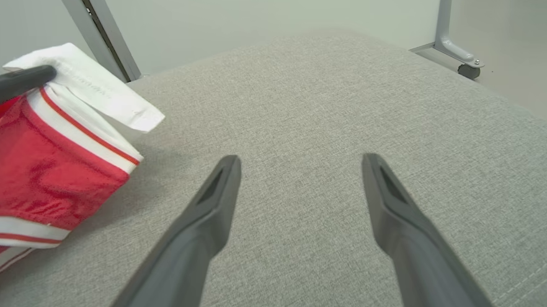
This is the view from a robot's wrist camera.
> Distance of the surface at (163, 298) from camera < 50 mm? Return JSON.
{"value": false}
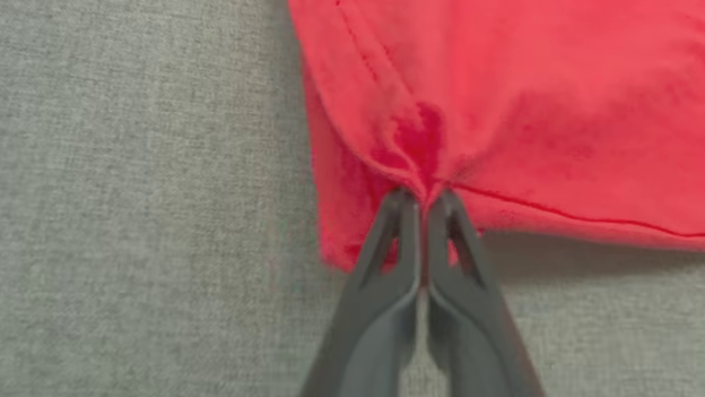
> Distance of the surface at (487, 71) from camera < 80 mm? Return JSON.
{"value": false}
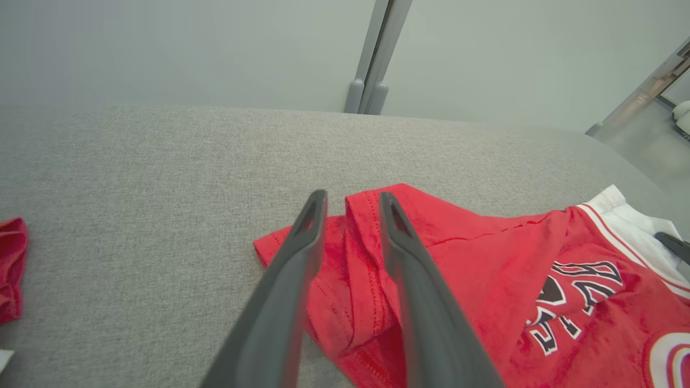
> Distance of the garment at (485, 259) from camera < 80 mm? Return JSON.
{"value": false}
